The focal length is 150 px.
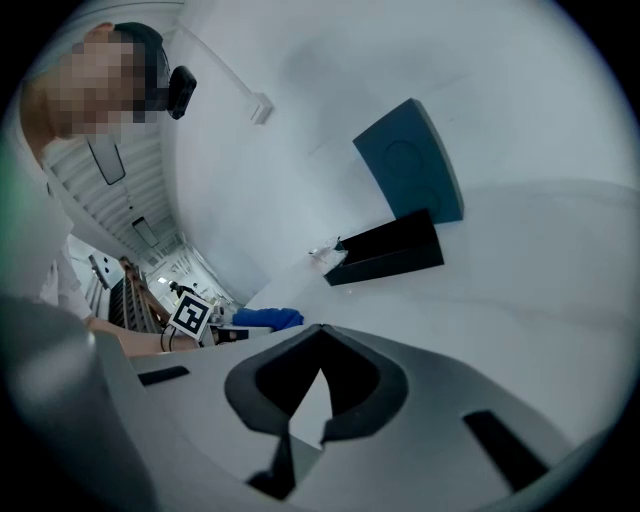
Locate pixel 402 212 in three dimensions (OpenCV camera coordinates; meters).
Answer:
(0.191, -0.090, 0.319)

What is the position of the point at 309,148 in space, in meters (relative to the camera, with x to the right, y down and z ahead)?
(-0.033, -0.337, 0.439)

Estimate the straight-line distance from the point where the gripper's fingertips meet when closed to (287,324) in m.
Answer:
0.217

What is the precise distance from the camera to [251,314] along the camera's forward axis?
281mm

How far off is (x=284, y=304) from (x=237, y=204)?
2.408 ft

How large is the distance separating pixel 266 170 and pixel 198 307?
57.5cm

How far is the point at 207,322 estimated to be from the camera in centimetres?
21.1

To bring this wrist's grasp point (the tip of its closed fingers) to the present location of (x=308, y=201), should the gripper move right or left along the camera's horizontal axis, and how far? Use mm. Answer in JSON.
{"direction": "left", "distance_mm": 36}

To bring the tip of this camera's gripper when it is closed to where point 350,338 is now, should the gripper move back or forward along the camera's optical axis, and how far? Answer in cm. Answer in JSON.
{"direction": "back", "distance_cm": 2.5}

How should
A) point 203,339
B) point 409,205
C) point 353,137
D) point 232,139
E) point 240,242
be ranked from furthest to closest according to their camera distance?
point 240,242 → point 232,139 → point 353,137 → point 409,205 → point 203,339

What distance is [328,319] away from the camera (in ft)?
0.871

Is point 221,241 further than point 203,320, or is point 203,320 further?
point 221,241

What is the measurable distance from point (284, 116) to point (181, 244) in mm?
4836

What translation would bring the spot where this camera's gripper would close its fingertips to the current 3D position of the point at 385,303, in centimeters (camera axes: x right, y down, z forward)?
(10.8, 2.7, 10.9)

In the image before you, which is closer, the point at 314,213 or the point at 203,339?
the point at 203,339

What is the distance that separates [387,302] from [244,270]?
161.4 centimetres

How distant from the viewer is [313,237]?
68.7 cm

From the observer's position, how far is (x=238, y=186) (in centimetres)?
73.6

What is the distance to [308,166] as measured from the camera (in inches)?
18.99

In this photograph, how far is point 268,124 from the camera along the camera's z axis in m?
0.439

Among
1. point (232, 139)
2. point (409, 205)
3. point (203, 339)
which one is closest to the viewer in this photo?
point (203, 339)

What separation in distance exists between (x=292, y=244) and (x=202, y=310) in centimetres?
60.9

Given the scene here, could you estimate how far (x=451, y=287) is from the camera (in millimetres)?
160

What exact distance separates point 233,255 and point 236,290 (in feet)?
4.566

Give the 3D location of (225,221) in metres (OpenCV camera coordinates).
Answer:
(-0.740, -0.238, 1.072)

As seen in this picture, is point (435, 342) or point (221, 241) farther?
point (221, 241)

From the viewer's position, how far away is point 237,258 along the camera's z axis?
4.654ft
